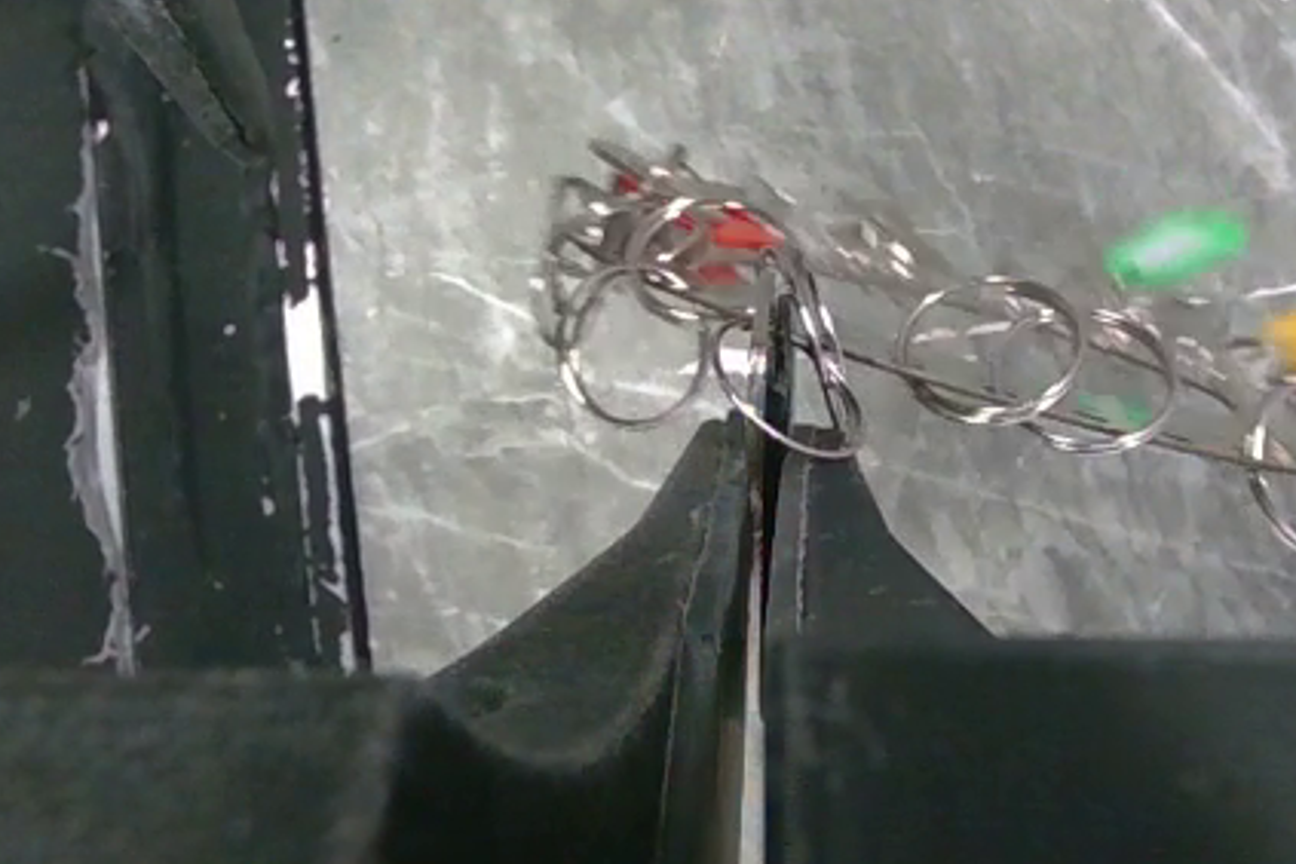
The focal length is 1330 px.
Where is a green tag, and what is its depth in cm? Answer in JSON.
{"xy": [1184, 243], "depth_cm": 44.1}
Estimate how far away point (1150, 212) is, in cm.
44.1
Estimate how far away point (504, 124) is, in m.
0.418
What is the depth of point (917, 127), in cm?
43.4
